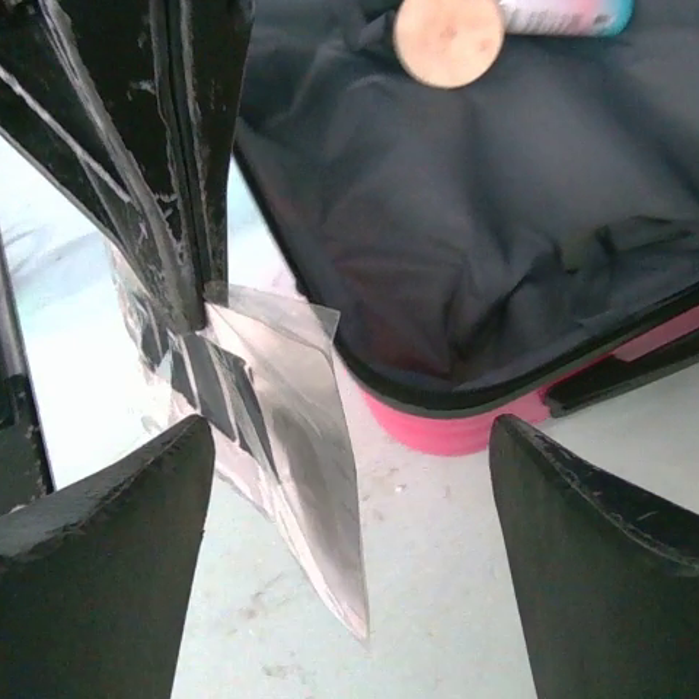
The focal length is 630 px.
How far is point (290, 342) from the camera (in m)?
0.132
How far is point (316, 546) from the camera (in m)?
0.163
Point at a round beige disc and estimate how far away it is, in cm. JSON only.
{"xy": [447, 29], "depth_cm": 51.8}
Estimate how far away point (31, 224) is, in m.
0.564
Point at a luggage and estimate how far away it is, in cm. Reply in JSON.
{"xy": [554, 224], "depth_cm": 46.9}
